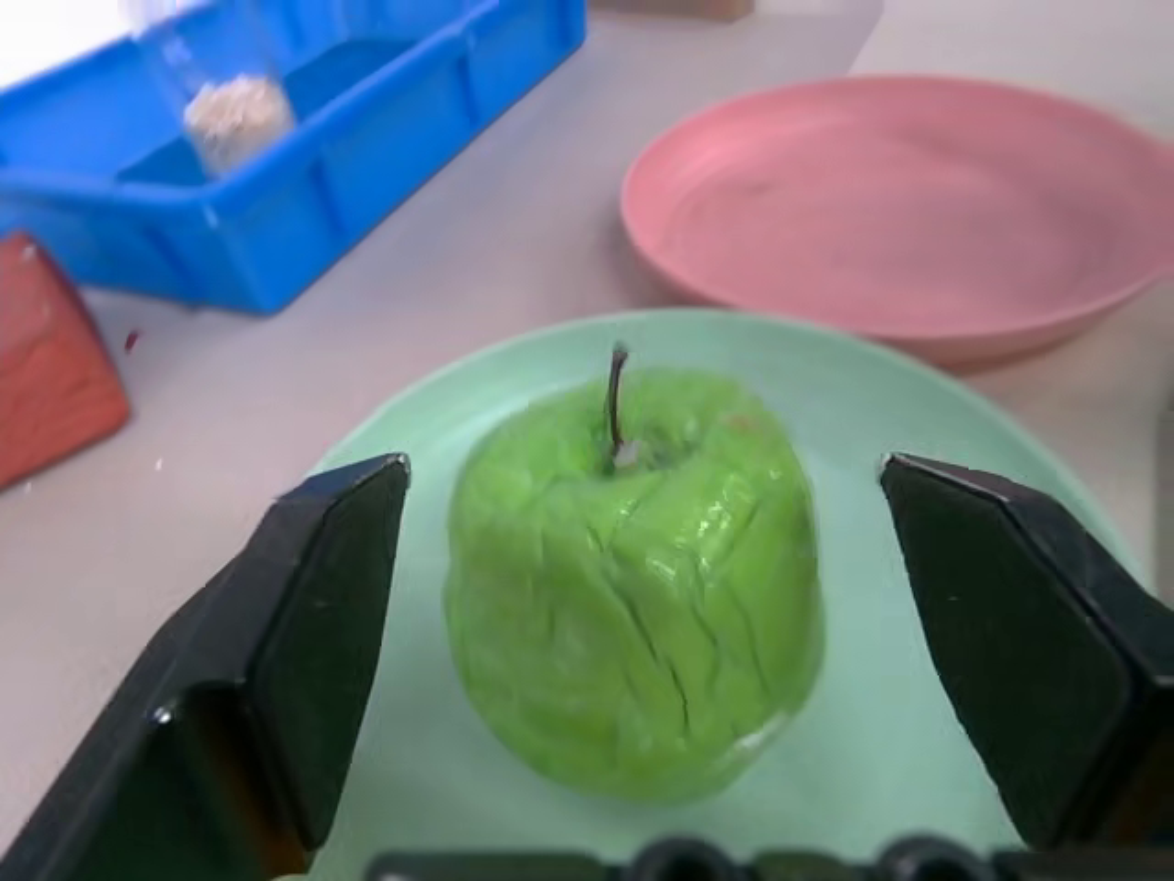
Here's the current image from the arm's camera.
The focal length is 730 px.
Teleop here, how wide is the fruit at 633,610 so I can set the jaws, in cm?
5.7 centimeters
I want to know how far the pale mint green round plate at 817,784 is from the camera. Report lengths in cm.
12.6 centimeters
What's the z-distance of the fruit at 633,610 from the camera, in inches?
3.7 inches
